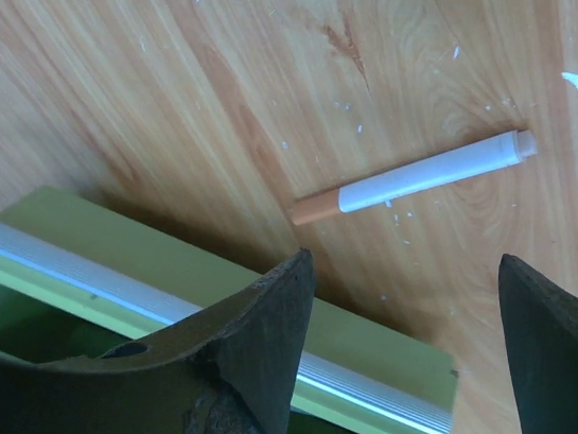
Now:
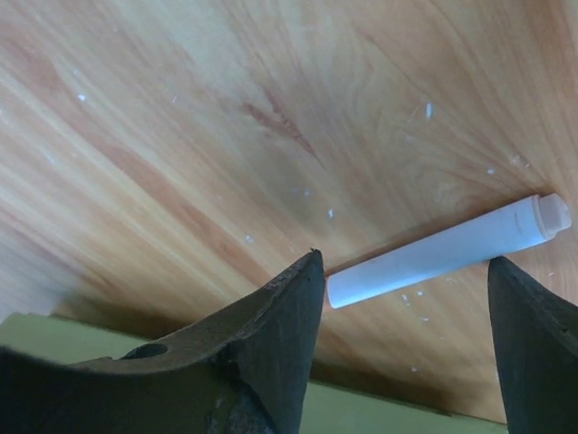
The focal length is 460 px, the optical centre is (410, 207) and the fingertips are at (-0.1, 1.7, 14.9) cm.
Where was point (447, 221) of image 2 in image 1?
[447, 145]
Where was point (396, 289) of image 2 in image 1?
[391, 207]
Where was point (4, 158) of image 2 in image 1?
[101, 40]
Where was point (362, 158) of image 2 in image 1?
[398, 83]
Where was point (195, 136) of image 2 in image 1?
[275, 45]
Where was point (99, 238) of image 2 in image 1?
[149, 128]
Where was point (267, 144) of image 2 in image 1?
[330, 61]
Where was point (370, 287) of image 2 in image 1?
[371, 203]
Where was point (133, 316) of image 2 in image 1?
[142, 214]
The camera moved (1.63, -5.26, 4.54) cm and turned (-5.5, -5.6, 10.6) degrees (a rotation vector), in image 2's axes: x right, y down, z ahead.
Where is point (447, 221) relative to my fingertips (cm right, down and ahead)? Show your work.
In image 1: (447, 145)
Lens distortion: small
Corrected for the turn = (447, 145) rotated by (5.5, 5.6, -10.6) degrees = (477, 88)
Disparity in y = 88 − 221 = -133 px
Pixels from centre = 88 − 207 = -119 px
Depth = (focal length × move down − pixels from centre × move ahead) / disparity = (460 × (-5.26) − (-119) × 4.54) / (-133) = (-2419.6 − (-540.26)) / (-133) = -1879.34 / (-133) = 14.1 cm
Right of the camera = (x − centre x) × depth / focal length = (447 − 410) × 14.1 / 460 = 1.1 cm
Down from the camera = (y − centre y) × depth / focal length = (221 − 207) × 14.1 / 460 = 0.4 cm
Offset = (right, down, depth) − fingertips = (1.1, 0.4, 14.1) − (-0.1, 1.7, 14.9) = (1.2, -1.3, -0.8) cm
Between the fingers? maybe
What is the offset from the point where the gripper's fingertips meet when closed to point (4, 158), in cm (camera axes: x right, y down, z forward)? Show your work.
In image 1: (101, 40)
Lens distortion: small
Corrected for the turn = (101, 40) rotated by (5.5, 5.6, -10.6) degrees = (125, 56)
Disparity in x = 125 − 4 = 121 px
Pixels from centre = 125 − 410 = -285 px
Depth = (focal length × move right − pixels from centre × move ahead) / disparity = (460 × 1.63 − (-285) × 4.54) / 121 = (749.8 − (-1293.9)) / 121 = 2043.7 / 121 = 16.9 cm
Right of the camera ≈ -15.1 cm
Down from the camera ≈ -1.8 cm
Offset = (right, down, depth) − fingertips = (-15.1, -1.8, 16.9) − (-0.1, 1.7, 14.9) = (-15.0, -3.5, 2.0) cm
Between the fingers? no
